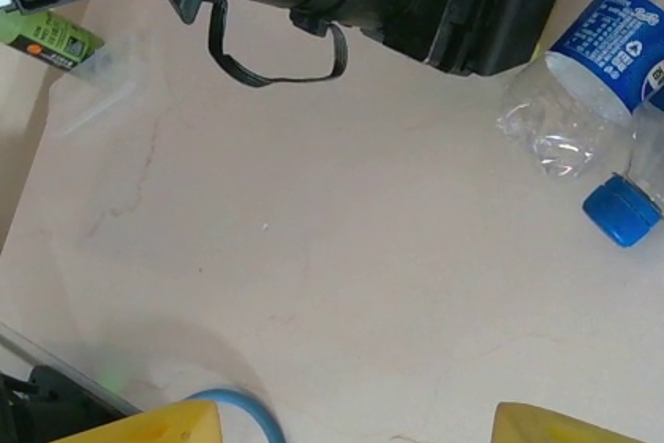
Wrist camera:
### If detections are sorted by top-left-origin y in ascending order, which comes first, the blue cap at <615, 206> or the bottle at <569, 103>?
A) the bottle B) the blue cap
A) the bottle

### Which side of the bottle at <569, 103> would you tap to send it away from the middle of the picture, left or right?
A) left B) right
A) left

